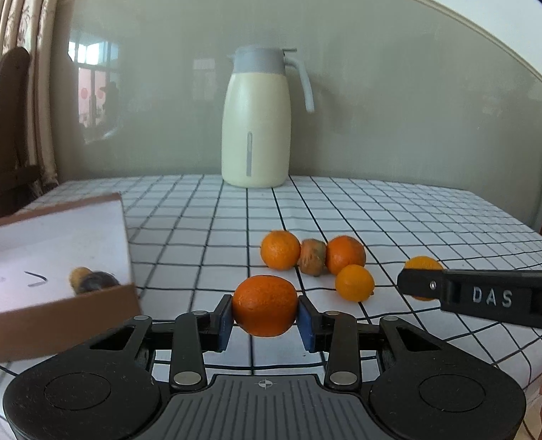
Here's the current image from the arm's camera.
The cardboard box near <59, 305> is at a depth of 121 millimeters.
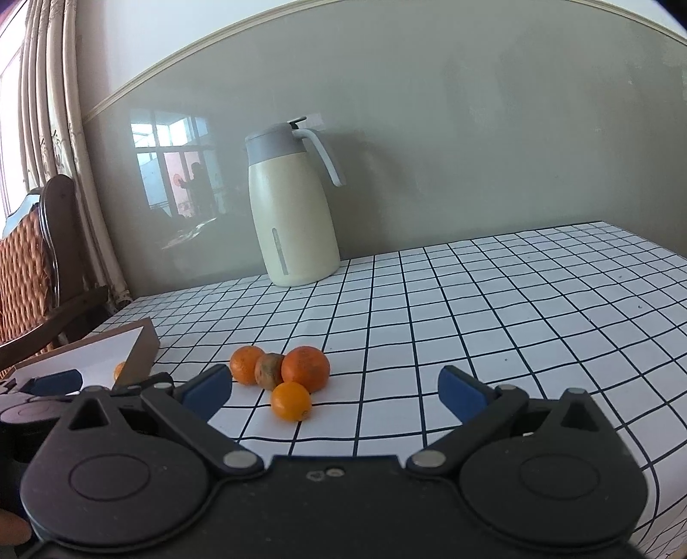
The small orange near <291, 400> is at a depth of 231 millimeters.
